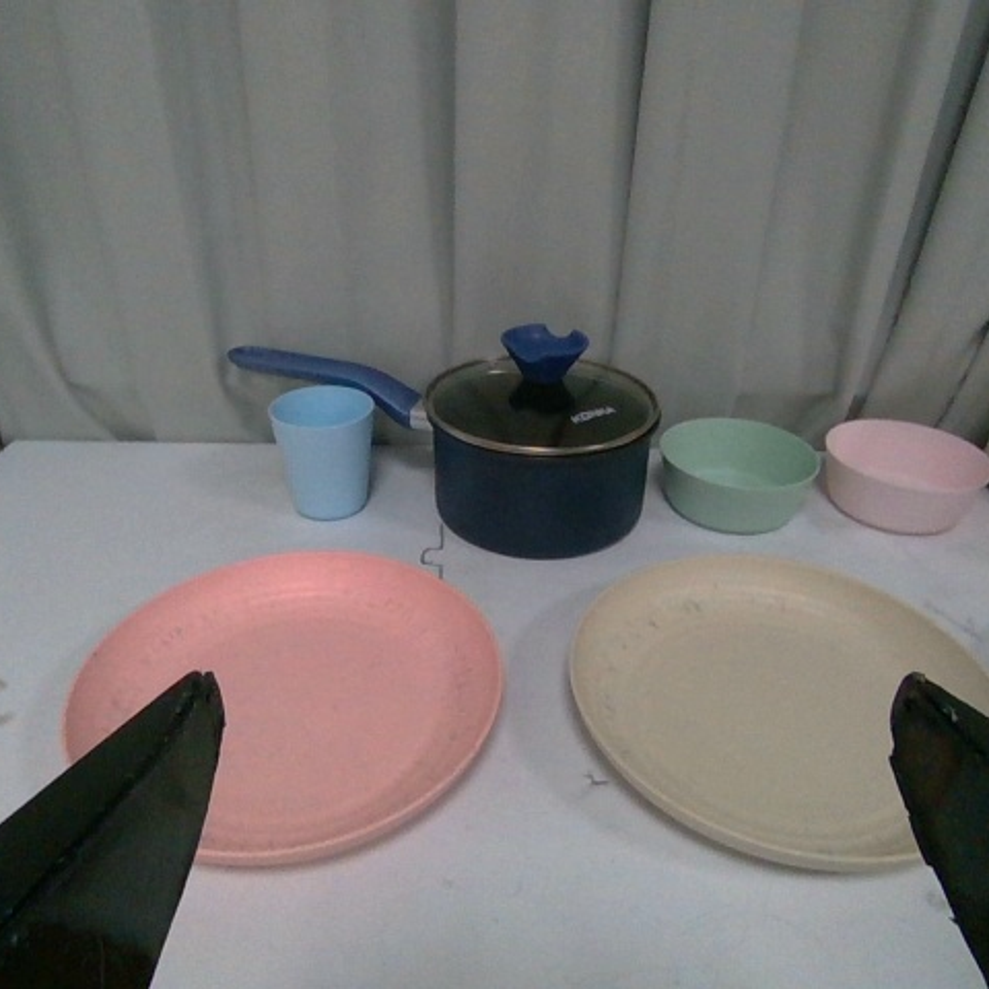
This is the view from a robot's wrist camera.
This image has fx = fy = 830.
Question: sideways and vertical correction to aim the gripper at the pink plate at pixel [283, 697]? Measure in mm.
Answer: 110 left, 252 down

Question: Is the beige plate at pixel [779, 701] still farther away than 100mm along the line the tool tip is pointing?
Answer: yes

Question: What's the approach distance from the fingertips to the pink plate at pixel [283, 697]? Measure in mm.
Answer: 266

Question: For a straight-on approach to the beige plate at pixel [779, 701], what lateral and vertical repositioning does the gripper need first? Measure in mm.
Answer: 164 right, 248 down

